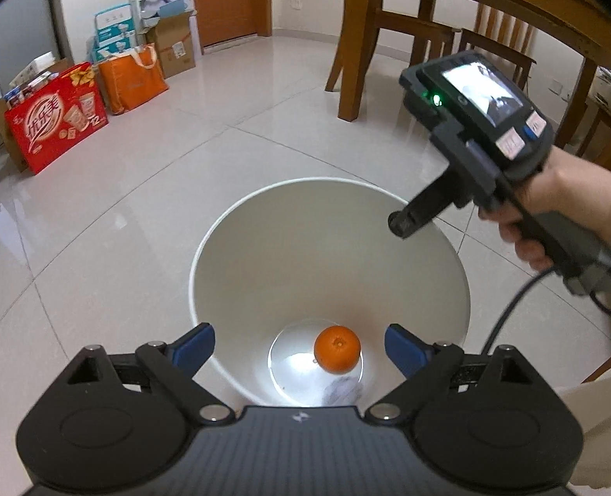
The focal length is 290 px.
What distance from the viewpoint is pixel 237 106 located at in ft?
3.23

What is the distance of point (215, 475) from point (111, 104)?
148.1cm

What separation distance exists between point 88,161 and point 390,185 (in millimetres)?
989

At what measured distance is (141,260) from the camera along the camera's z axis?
0.54m

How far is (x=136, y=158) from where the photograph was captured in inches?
30.70

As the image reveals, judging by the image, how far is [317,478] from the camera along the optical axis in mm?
40

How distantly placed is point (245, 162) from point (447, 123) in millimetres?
696

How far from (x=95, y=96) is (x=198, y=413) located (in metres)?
1.37

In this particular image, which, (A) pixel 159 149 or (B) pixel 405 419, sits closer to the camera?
(B) pixel 405 419

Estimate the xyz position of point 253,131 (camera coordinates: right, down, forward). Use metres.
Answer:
(-0.161, -0.365, 0.860)

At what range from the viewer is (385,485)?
1.47 inches

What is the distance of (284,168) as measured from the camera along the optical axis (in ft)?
2.43

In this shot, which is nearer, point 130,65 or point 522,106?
point 522,106

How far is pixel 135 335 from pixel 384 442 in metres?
0.51

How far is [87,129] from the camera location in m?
0.92

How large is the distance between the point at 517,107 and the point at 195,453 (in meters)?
0.19

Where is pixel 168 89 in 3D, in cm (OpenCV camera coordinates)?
(-66.3, -78.5, 117.0)

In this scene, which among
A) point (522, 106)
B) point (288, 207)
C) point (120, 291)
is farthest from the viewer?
point (120, 291)

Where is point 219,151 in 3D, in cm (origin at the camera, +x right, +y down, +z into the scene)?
(-24.5, -27.8, 78.4)

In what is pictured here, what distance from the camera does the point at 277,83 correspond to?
115.7 cm

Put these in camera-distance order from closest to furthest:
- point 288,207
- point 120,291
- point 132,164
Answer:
point 288,207 → point 120,291 → point 132,164

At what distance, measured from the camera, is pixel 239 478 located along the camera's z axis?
3.9 centimetres
